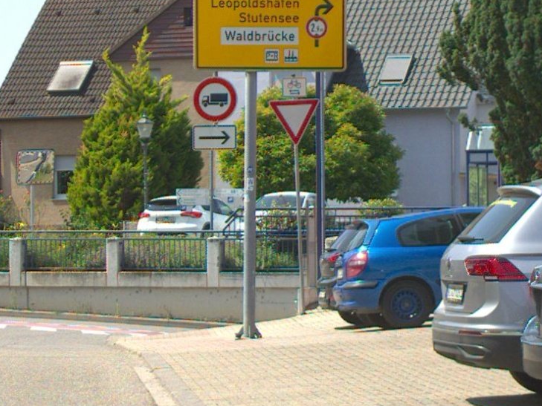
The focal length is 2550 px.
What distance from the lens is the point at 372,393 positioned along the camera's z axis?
66.9 ft

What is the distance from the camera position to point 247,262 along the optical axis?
60965mm

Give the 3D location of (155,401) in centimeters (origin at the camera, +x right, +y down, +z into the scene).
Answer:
(-93, 159, 2049)

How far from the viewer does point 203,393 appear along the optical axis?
21.1m

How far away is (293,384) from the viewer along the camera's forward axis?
21.8 m

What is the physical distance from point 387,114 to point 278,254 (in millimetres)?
16493

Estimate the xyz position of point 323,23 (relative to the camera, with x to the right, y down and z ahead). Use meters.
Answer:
(0.68, -2.33, 33.29)

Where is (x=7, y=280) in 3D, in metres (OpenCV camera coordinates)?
(-6.51, 1.90, 62.71)

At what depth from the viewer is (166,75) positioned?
3116 inches

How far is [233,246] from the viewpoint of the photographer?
6080 cm

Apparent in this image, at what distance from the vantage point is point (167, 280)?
201 ft

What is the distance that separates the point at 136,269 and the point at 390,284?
101 ft

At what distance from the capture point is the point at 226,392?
2150 cm

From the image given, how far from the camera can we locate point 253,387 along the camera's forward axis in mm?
21796
